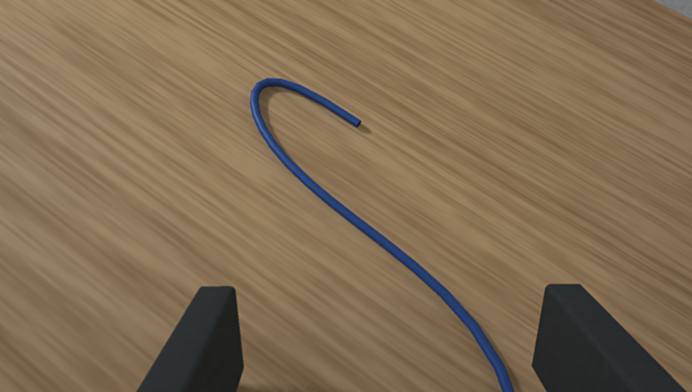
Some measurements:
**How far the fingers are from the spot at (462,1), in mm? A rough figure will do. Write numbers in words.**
One hundred eighty-five millimetres

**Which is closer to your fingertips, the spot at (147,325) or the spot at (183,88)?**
The spot at (147,325)

